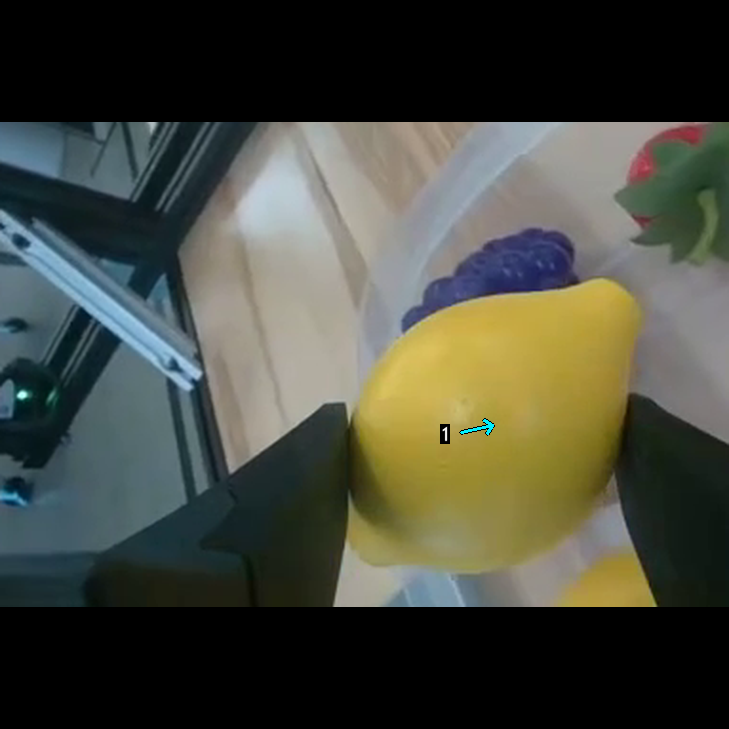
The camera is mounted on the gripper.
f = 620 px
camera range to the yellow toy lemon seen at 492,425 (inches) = 3
